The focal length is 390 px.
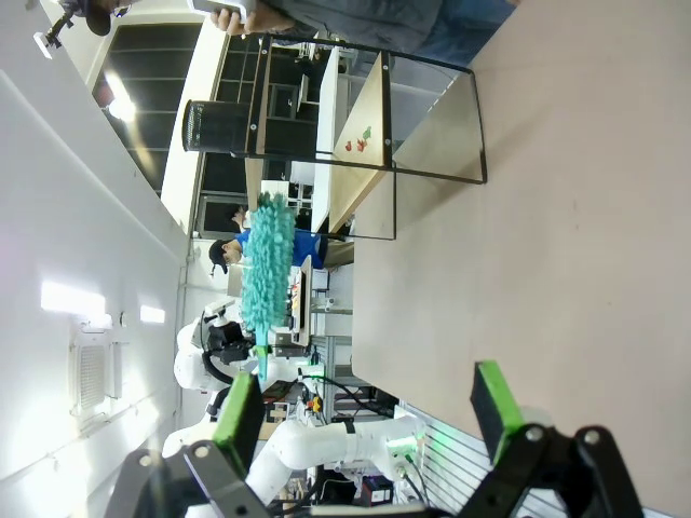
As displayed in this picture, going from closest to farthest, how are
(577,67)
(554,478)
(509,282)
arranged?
(554,478) < (577,67) < (509,282)

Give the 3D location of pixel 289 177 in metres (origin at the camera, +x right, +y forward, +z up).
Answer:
(-0.730, 4.911, 1.165)

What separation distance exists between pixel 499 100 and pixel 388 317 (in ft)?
1.926

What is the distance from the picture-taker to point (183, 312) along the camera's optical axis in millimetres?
4738

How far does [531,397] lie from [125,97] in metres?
5.914

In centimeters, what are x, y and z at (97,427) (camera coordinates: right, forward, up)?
(-203.6, 253.3, -131.5)

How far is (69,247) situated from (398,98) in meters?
2.392

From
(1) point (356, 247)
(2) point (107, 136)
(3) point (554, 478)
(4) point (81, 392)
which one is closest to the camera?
(3) point (554, 478)

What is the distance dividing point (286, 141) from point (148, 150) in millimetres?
2068

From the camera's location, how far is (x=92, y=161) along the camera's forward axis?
94.22 inches

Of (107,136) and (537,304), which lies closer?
(537,304)

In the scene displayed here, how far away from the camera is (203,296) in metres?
4.800

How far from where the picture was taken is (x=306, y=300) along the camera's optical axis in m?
2.398

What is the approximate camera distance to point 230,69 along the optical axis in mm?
5053

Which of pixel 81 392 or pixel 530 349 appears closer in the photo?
pixel 530 349

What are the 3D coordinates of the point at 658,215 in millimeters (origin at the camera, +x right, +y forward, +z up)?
(261, 248, 44)

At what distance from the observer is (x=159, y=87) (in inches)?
190.49

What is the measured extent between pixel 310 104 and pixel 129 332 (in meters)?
3.634

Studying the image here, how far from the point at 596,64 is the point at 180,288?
5.086 metres

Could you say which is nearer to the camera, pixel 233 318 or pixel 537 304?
pixel 537 304

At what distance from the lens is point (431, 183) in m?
0.728

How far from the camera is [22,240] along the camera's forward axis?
166.1 centimetres

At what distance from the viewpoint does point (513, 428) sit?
3.71 inches
